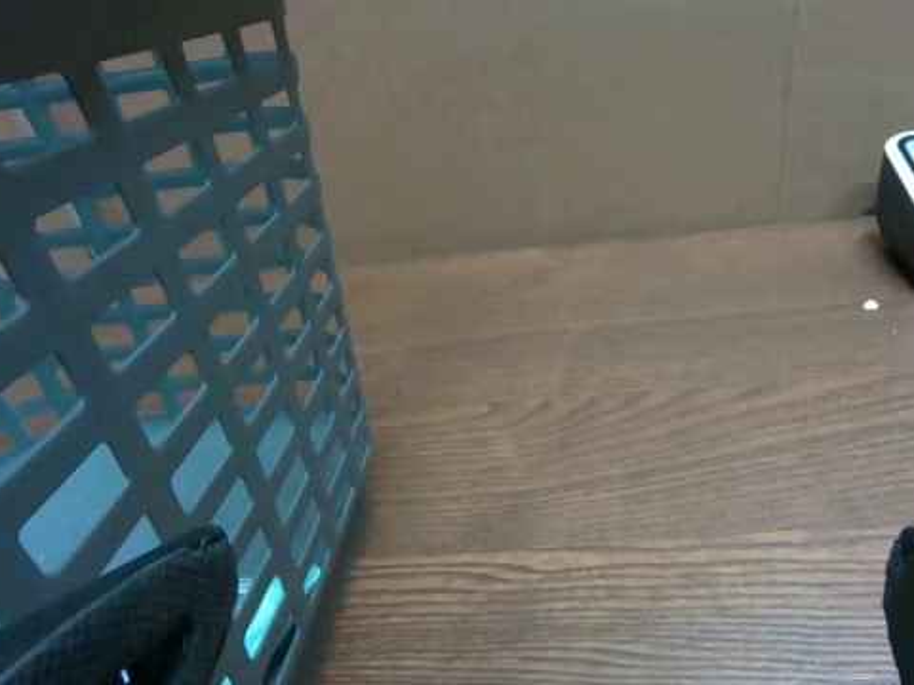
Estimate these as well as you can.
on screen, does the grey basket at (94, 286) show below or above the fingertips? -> Above.
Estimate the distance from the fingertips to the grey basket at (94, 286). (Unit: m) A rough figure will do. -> 0.11 meters.
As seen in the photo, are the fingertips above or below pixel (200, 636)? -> Above.
